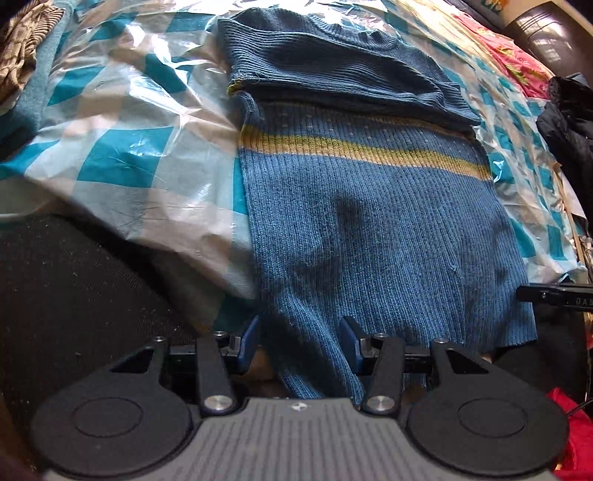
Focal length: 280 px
<question>Give me the range from the camera to the surface at x=502, y=254.
1: 26 cm 2: 14 cm</question>
<answer>1: 26 cm</answer>
<question>Give me the range from the camera to the surface at x=225, y=390.
1: 2 cm 2: 7 cm 3: 4 cm 4: 11 cm</question>
<answer>2: 7 cm</answer>
<question>Give me the range from the camera to the surface at x=339, y=228.
1: 7 cm 2: 12 cm 3: 20 cm</question>
<answer>3: 20 cm</answer>
